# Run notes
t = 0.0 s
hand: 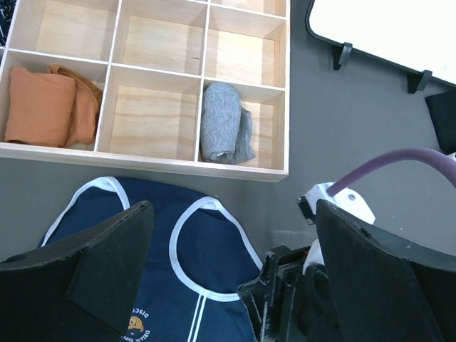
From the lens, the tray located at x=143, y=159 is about 310 mm away.
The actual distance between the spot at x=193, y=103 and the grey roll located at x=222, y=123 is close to 69 mm.
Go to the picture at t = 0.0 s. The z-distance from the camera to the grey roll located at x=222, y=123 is 339 mm.
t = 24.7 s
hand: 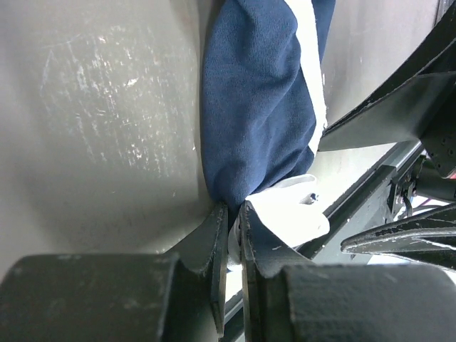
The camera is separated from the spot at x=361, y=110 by 179 mm.
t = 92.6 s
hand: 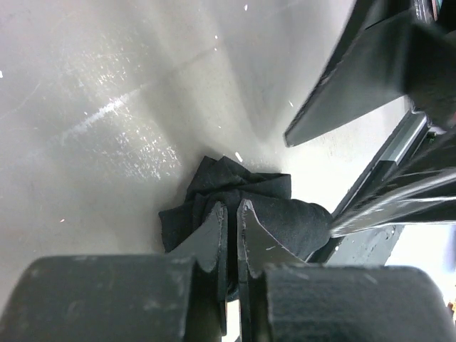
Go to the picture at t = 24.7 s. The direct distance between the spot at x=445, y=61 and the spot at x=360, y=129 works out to 58 mm.
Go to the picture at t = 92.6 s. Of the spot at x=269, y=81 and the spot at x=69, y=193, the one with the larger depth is the spot at x=269, y=81.
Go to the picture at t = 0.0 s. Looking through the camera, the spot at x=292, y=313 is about 229 mm away.
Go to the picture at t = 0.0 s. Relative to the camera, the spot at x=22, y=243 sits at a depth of 313 mm.
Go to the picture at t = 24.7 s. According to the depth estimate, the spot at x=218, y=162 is 131 mm from the camera.
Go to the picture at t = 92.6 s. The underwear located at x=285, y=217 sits 163 mm from the camera.
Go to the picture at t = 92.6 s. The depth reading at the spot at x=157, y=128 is 142 mm.
